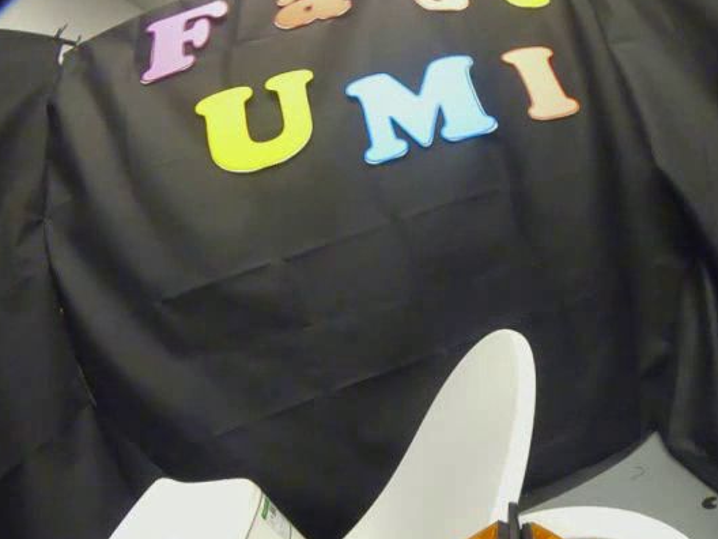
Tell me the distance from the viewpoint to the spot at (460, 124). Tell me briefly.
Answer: Depth: 114 cm.
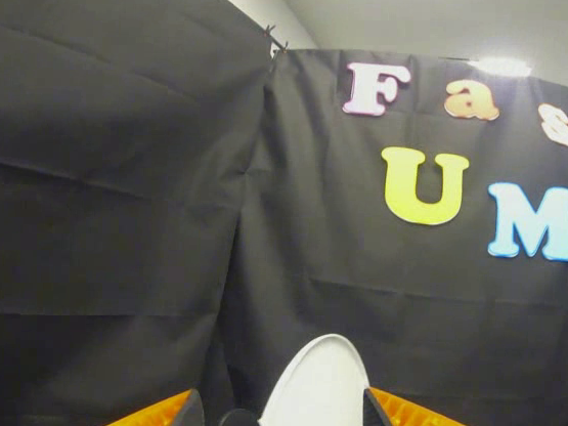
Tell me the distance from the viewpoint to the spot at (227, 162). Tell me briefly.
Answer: Depth: 115 cm.
